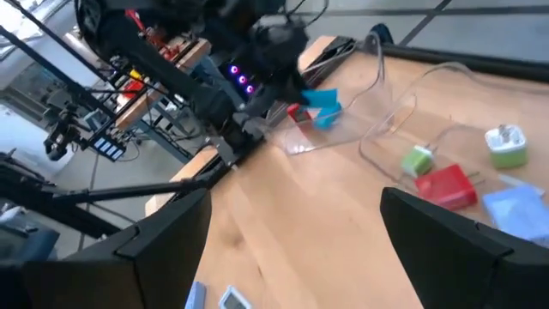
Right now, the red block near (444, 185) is 306 millimeters from the gripper tips.
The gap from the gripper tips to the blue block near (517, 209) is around 296 millimeters.
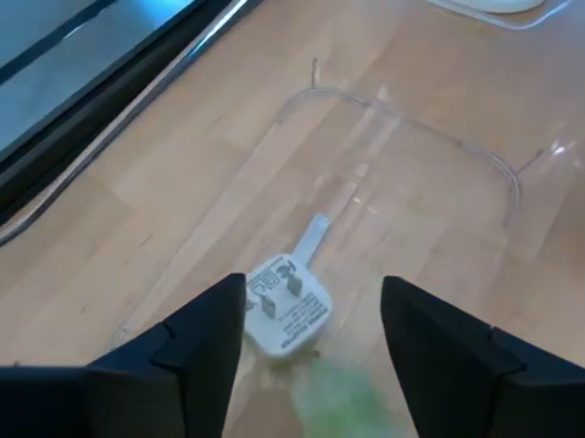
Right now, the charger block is 45 millimeters from the gripper tips.
